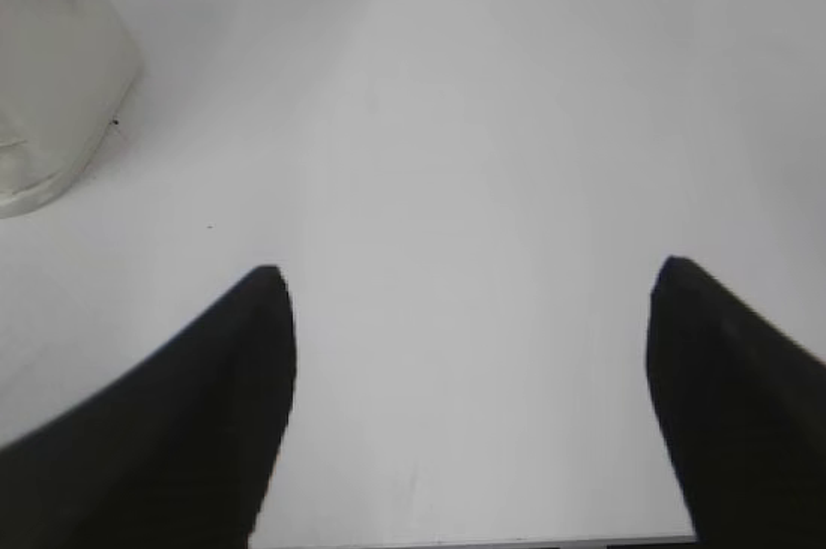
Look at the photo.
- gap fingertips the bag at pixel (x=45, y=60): 28.5 cm
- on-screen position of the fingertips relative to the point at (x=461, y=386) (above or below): above
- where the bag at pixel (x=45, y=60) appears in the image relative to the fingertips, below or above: above
